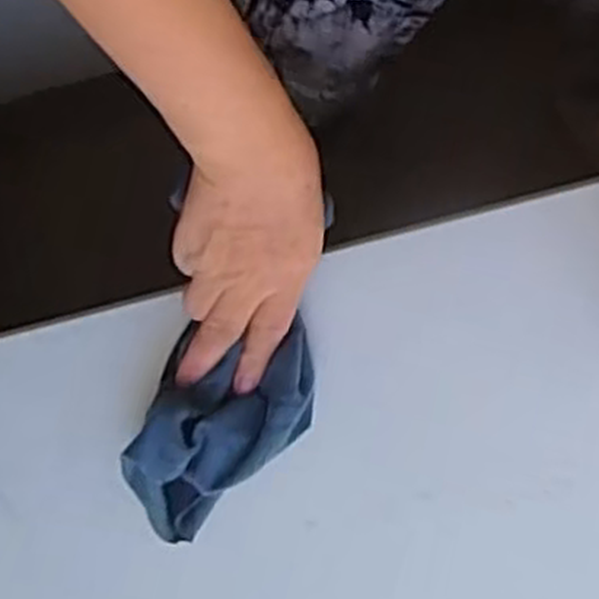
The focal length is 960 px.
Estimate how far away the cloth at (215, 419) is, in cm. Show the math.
Edge pixels: (130, 489), (304, 322)
Real size ≈ 13.0 cm
Apparent size = √((304 - 130)² + (489 - 322)²) = 241 px
Distance from the camera = focal length × real size / apparent size = 960 × 13.0 / 241 = 51.8 cm
